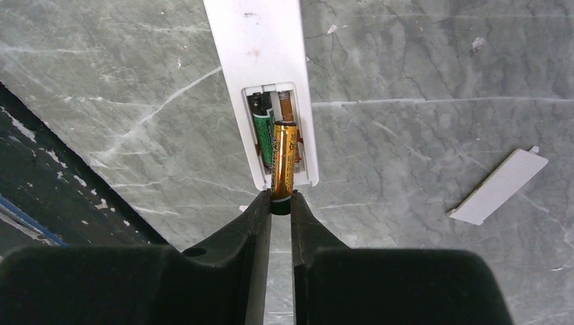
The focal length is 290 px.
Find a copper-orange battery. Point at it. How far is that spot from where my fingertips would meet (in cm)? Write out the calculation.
Where the fingertips would meet: pixel (280, 198), depth ~ 14.9 cm
Copper-orange battery: pixel (283, 128), depth ~ 12.5 cm
Ahead = object depth - fingertip depth = 12.5 - 14.9 = -2.4 cm
Right of the fingertips ~ 0.2 cm
Down from the fingertips ~ -3.3 cm
Straight-line distance = sqrt(ahead**2 + right**2 + down**2) = sqrt((-2.4)**2 + 0.2**2 + (-3.3)**2) = 4.1 cm
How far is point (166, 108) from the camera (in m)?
0.16
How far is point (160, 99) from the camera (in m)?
0.15
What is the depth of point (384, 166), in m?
0.18
